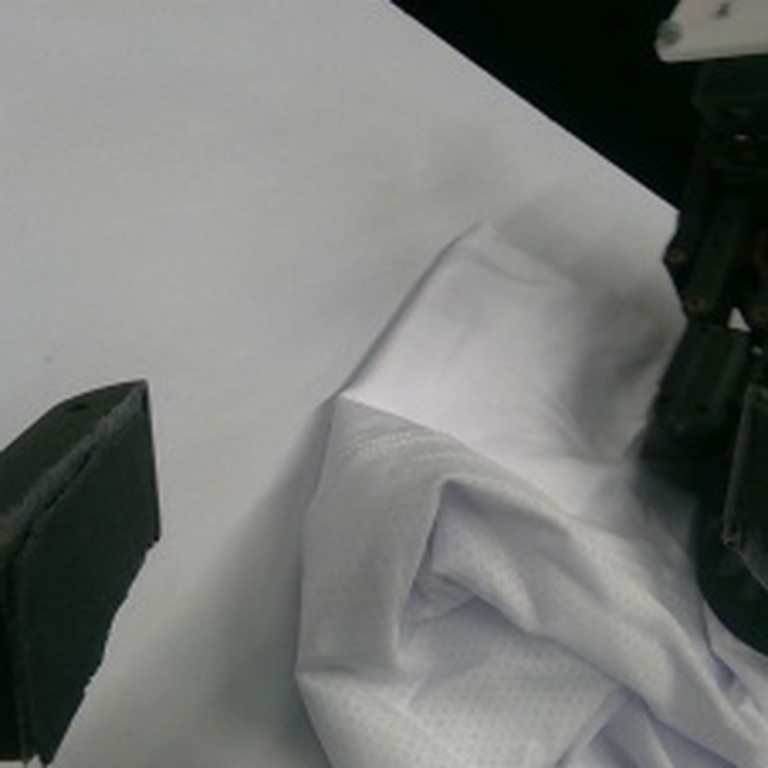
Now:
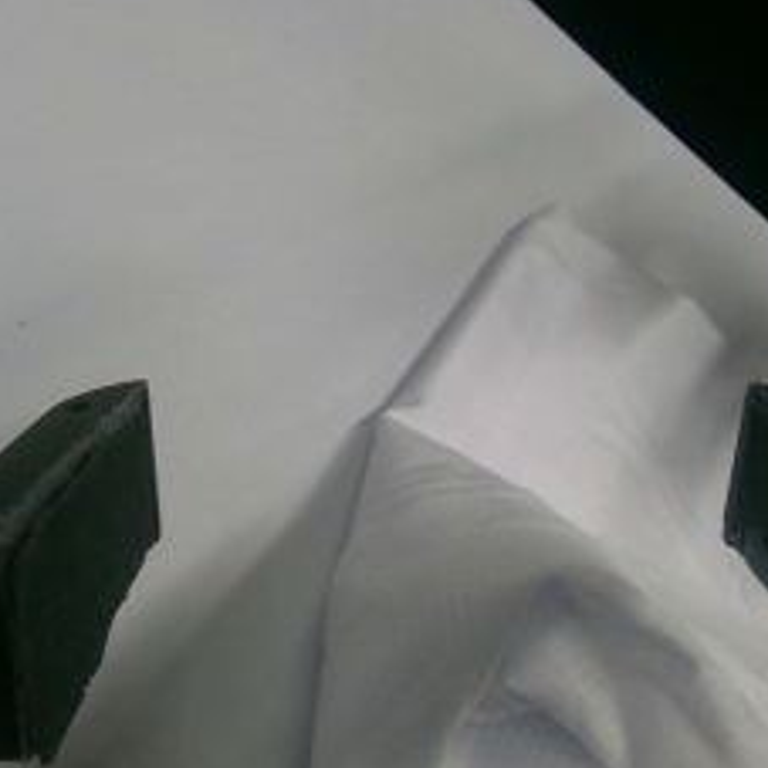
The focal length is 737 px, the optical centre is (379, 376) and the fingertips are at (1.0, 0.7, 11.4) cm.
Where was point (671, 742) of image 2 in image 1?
[562, 597]
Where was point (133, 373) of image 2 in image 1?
[133, 376]
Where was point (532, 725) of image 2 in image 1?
[472, 613]
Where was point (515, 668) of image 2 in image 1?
[437, 556]
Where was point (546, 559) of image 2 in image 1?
[448, 473]
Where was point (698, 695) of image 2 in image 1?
[574, 557]
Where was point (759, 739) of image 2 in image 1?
[626, 585]
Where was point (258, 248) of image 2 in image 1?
[229, 280]
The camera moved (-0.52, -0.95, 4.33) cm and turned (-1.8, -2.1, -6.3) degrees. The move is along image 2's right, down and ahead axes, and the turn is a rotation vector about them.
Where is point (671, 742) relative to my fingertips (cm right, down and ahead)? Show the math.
Same point in image 1: (562, 597)
Lens distortion: small
Corrected for the turn = (562, 597) rotated by (1.8, 2.1, 6.3) degrees = (565, 594)
Disparity in y = 594 - 742 = -148 px
Pixels from centre = 594 - 376 = 218 px
Depth = (focal length × move down - pixels from centre × move ahead) / disparity = (737 × (-0.95) - 218 × 4.33) / (-148) = (-700.15 - 943.94) / (-148) = -1644.09 / (-148) = 11.1 cm
Right of the camera = (x - centre x) × depth / focal length = (671 - 379) × 11.1 / 737 = 4.4 cm
Down from the camera = (y - centre y) × depth / focal length = (742 - 376) × 11.1 / 737 = 5.5 cm
Offset = (right, down, depth) - fingertips = (4.4, 5.5, 11.1) - (1.0, 0.7, 11.4) = (3.4, 4.8, -0.3) cm
Between the fingers? no
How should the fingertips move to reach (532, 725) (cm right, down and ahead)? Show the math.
Same point in image 1: (472, 613)
Lens distortion: small
Corrected for the turn = (472, 613) rotated by (1.8, 2.1, 6.3) degrees = (473, 599)
Disparity in y = 599 - 725 = -126 px
Pixels from centre = 599 - 376 = 223 px
Depth = (focal length × move down - pixels from centre × move ahead) / disparity = (737 × (-0.95) - 223 × 4.33) / (-126) = (-700.15 - 965.59) / (-126) = -1665.74 / (-126) = 13.2 cm
Right of the camera = (x - centre x) × depth / focal length = (532 - 379) × 13.2 / 737 = 2.7 cm
Down from the camera = (y - centre y) × depth / focal length = (725 - 376) × 13.2 / 737 = 6.3 cm
Offset = (right, down, depth) - fingertips = (2.7, 6.3, 13.2) - (1.0, 0.7, 11.4) = (1.7, 5.6, 1.8) cm
Between the fingers? no
